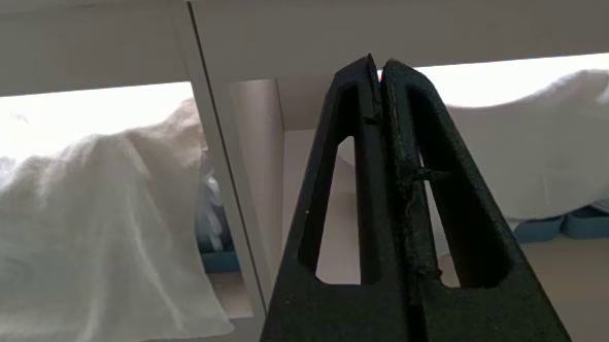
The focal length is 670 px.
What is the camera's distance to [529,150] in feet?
2.595

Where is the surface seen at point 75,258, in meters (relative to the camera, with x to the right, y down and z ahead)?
(-0.289, 0.108, 0.865)

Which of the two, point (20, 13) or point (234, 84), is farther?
point (234, 84)

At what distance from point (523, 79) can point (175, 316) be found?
1.703 feet

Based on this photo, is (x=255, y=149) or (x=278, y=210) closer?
(x=255, y=149)

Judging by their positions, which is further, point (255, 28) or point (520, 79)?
point (520, 79)

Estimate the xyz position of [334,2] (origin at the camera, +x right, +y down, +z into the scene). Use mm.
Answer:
(23, -133, 518)

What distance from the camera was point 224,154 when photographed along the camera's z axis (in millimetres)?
659

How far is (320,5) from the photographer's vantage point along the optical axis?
52.0cm

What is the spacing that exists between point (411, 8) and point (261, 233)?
33.1 centimetres

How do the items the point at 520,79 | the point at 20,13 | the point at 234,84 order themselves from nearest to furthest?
the point at 20,13 < the point at 234,84 < the point at 520,79

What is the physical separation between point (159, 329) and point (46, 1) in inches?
19.32

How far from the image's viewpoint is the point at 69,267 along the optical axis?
87.2 cm

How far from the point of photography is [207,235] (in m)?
0.894

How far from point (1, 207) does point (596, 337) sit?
801 millimetres

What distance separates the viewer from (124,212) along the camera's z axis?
0.831 metres

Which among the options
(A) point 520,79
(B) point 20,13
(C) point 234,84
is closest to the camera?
(B) point 20,13

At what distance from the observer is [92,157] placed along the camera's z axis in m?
0.813

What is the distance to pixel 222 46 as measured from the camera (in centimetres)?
55.9

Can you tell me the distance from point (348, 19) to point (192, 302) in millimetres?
479

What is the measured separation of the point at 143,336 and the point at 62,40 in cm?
46.2

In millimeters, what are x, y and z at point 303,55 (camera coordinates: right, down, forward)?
(-1, -98, 561)

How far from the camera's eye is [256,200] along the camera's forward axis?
73.3 centimetres
